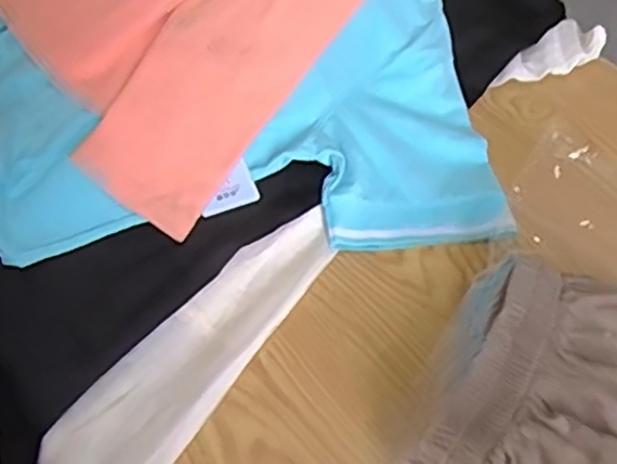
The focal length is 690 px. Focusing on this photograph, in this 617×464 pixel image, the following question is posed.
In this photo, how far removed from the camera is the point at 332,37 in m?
0.582

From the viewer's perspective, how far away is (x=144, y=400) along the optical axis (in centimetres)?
44.1

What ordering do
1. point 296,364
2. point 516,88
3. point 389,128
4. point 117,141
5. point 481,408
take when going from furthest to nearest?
point 516,88 → point 389,128 → point 117,141 → point 296,364 → point 481,408

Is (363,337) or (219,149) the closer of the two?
(363,337)

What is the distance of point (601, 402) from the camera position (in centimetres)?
39.9

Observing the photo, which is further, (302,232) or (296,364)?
(302,232)

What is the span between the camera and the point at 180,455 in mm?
422

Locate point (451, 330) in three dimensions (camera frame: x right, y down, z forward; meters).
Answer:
(0.089, 0.060, 0.445)

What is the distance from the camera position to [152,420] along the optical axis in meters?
0.432

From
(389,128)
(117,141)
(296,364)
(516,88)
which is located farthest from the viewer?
(516,88)

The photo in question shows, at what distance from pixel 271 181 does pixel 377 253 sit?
9.9cm

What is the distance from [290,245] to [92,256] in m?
0.142

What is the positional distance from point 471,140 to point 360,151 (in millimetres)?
98

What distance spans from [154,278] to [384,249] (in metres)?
0.170

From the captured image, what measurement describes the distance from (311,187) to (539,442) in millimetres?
238

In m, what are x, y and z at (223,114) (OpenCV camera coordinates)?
(-0.067, -0.093, 0.539)

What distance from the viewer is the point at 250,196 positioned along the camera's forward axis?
1.724ft

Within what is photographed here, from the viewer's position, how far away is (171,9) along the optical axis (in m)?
0.565

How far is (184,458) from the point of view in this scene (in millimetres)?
423

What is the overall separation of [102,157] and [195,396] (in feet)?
0.628

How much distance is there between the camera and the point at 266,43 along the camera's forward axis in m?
0.565

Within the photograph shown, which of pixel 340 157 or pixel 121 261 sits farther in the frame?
pixel 340 157

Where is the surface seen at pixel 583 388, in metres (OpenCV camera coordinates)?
(0.153, 0.086, 0.405)
